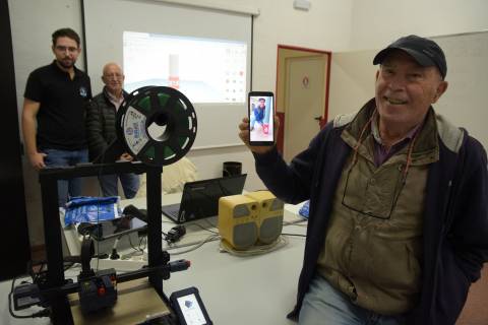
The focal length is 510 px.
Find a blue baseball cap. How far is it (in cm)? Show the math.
Location: (417, 52)
Endpoints: (379, 51), (444, 57)
Apparent size = √((444 - 379)² + (57 - 51)²) = 65 px
Real size ≈ 19.6 cm
Distance = focal length × real size / apparent size = 510 × 19.6 / 65 = 153.8 cm
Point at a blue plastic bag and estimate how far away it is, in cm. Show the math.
Location: (90, 209)
Endpoints: (64, 214), (117, 206)
Apparent size = √((117 - 64)² + (214 - 206)²) = 54 px
Real size ≈ 22.5 cm
Distance = focal length × real size / apparent size = 510 × 22.5 / 54 = 212.5 cm
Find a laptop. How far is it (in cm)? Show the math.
Location: (203, 198)
Endpoints: (166, 215), (246, 176)
Apparent size = √((246 - 166)² + (215 - 176)²) = 89 px
Real size ≈ 38.4 cm
Distance = focal length × real size / apparent size = 510 × 38.4 / 89 = 220.0 cm
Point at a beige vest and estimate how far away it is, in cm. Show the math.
Location: (378, 225)
Endpoints: (366, 307), (429, 116)
Apparent size = √((429 - 366)² + (307 - 116)²) = 201 px
Real size ≈ 62.2 cm
Distance = focal length × real size / apparent size = 510 × 62.2 / 201 = 157.8 cm
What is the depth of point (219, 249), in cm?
195.9
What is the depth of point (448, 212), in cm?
153.9
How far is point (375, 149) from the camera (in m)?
1.644
